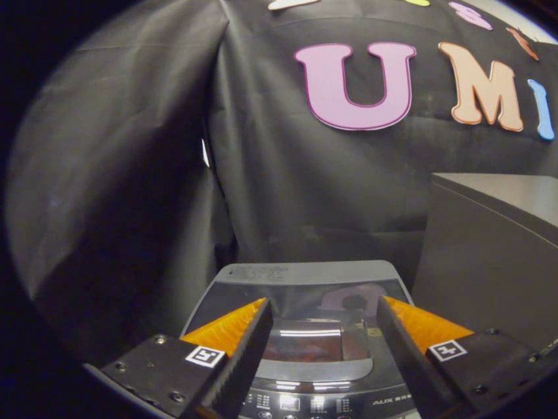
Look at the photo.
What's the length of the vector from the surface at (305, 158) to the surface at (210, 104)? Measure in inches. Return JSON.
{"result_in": 8.9}
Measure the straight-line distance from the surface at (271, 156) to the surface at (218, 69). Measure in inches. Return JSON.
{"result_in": 9.3}
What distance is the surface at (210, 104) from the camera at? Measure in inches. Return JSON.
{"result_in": 14.2}
